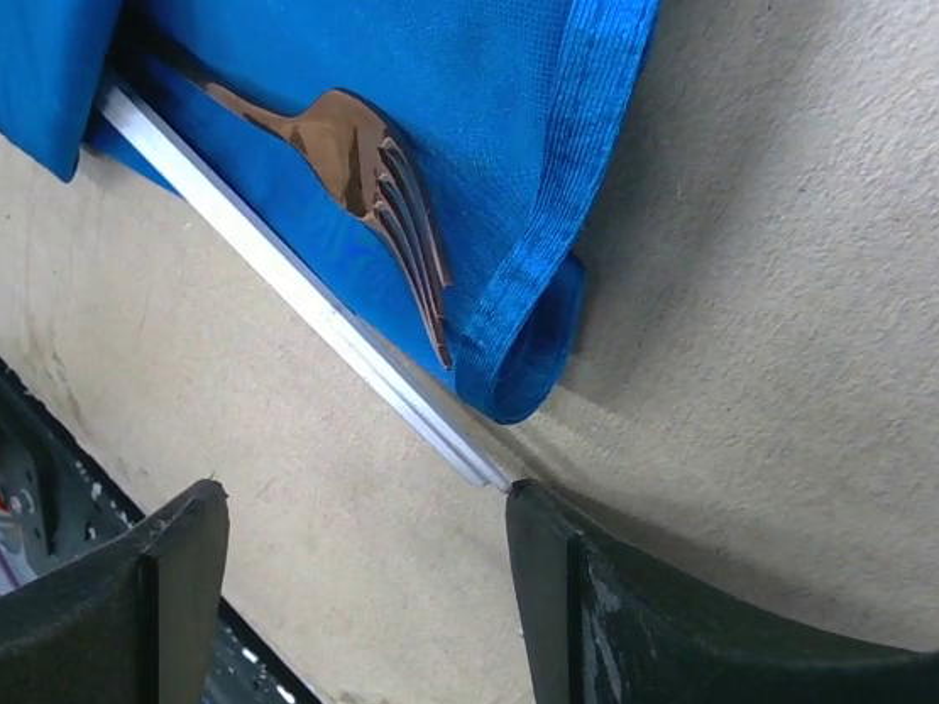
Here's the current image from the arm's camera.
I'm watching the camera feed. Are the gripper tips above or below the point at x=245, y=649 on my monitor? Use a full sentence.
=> In the image, the gripper tips are above the point at x=245, y=649.
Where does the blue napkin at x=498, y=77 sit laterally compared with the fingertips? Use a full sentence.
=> The side offset from the fingertips to the blue napkin at x=498, y=77 works out to 1.9 centimetres right.
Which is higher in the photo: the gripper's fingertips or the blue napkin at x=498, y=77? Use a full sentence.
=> The blue napkin at x=498, y=77 is higher in the photo.
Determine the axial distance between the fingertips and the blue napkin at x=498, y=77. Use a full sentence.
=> The approach-axis offset between the TCP and the blue napkin at x=498, y=77 is 1.9 centimetres.
